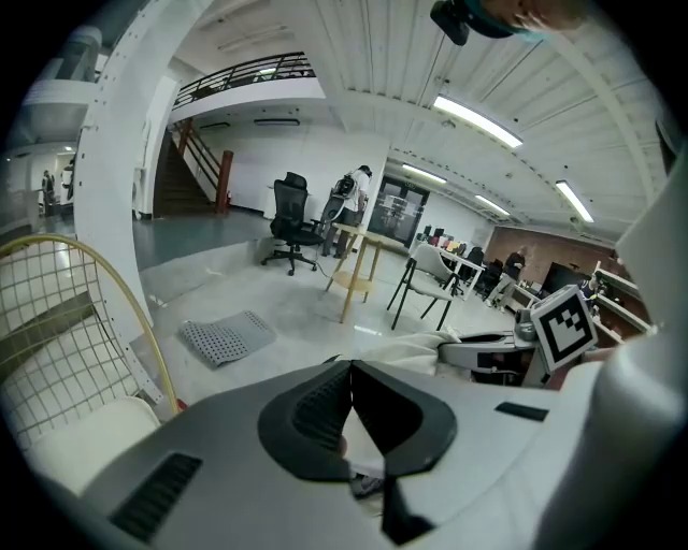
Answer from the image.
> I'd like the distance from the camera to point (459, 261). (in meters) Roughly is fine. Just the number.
2.89
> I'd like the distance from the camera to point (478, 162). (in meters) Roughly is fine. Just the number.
2.55
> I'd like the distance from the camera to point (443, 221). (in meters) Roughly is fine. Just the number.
4.58
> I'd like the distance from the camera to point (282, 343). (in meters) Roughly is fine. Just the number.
0.94
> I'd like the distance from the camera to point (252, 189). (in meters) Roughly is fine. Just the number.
3.70
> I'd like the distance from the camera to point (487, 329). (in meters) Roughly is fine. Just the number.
2.09
